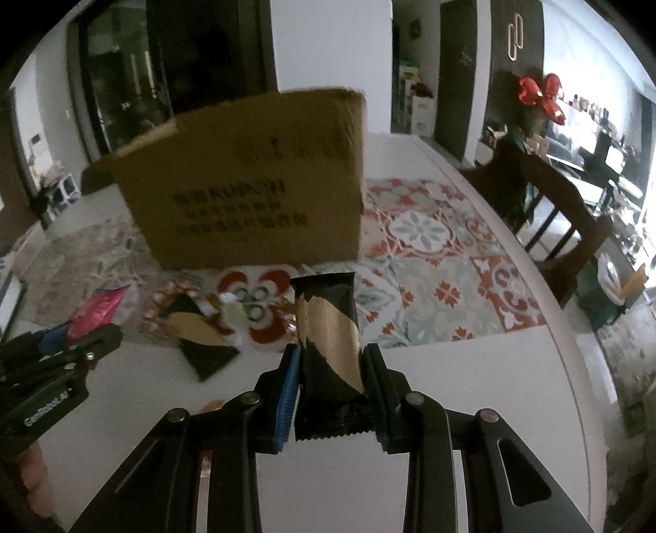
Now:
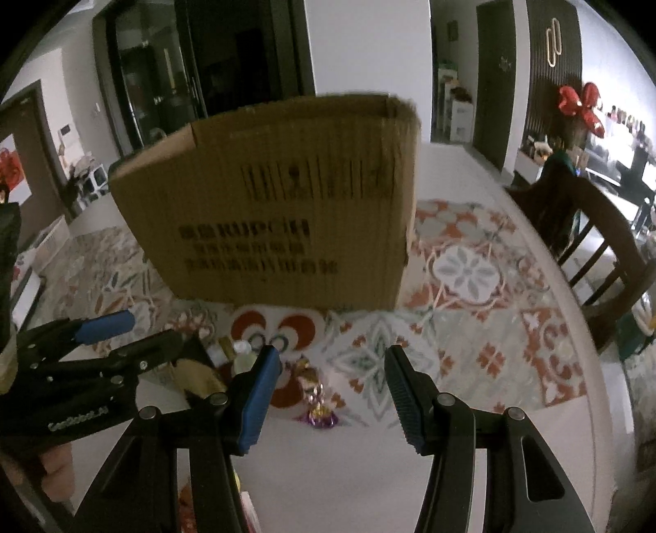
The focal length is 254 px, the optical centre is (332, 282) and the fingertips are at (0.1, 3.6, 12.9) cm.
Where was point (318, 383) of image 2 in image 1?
[297, 314]
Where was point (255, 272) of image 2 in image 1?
[239, 232]
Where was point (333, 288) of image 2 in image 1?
[304, 240]
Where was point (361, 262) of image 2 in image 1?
[327, 214]
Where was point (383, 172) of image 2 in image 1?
[341, 140]
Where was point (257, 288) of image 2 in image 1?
[239, 250]
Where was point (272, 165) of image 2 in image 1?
[255, 135]
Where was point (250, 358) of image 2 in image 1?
[237, 307]
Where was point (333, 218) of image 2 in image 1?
[303, 177]
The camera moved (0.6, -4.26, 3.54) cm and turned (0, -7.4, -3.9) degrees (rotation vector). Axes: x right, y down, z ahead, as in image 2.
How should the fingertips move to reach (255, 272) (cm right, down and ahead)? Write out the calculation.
In image 1: (239, 232)
Lens distortion: too large to triangulate
Estimated depth ≈ 18.7 cm
Right of the camera = (x − centre x) × depth / focal length = (255 − 332) × 18.7 / 254 = -5.7 cm
Down from the camera = (y − centre y) × depth / focal length = (272 − 282) × 18.7 / 254 = -0.7 cm
From the fingertips = (right, down, depth) − fingertips = (-5.7, -0.7, 18.7) − (0.1, 3.6, 12.9) = (-5.8, -4.3, 5.8) cm
Between the fingers? no
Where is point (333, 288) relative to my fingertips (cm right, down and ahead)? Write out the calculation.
In image 1: (304, 240)
Lens distortion: small
Without the rotation = (304, 240) rotated by (0, 7.4, 3.9) degrees = (340, 240)
Parallax in y = 240 − 288 = -48 px
Pixels from centre = 240 − 282 = -42 px
Depth = (focal length × move down − pixels from centre × move ahead) / parallax = (254 × (-4.26) − (-42) × 3.54) / (-48) = (-1082.04 − (-148.68)) / (-48) = -933.36 / (-48) = 19.4 cm
Right of the camera = (x − centre x) × depth / focal length = (333 − 332) × 19.4 / 254 = 0.1 cm
Down from the camera = (y − centre y) × depth / focal length = (288 − 282) × 19.4 / 254 = 0.5 cm
From the fingertips = (right, down, depth) − fingertips = (0.1, 0.5, 19.4) − (0.1, 3.6, 12.9) = (0.0, -3.1, 6.5) cm
Between the fingers? no
